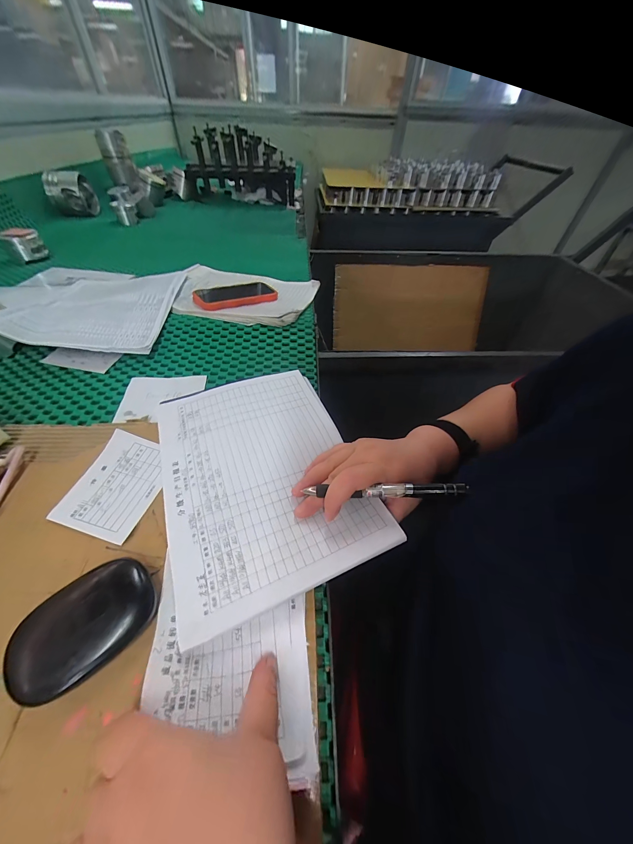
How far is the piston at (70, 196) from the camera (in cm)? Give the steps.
Edges: (45, 193), (95, 193)
Actual size ≈ 17.7 cm
Size in pixels = 95 - 45 = 50 px
Focal length ≈ 280 px
Depth = focal length * actual size / size in pixels = 280 * 17.7 / 50 = 99.1 cm
